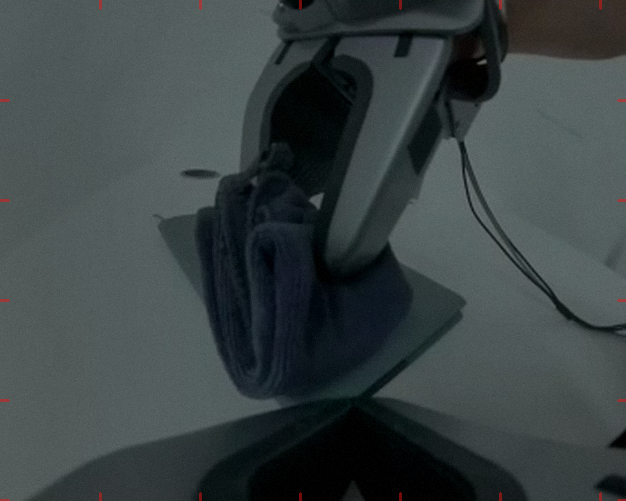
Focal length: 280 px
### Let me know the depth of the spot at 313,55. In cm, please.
11.5 cm

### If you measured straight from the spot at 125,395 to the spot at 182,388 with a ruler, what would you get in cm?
2.5 cm

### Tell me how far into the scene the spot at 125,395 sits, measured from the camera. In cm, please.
9.9 cm

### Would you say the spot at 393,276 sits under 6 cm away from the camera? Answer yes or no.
no

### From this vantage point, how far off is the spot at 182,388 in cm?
10.8 cm

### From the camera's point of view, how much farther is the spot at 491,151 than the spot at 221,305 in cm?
53.5 cm

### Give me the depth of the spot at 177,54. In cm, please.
45.4 cm

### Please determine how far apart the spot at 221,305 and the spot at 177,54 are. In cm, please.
58.2 cm

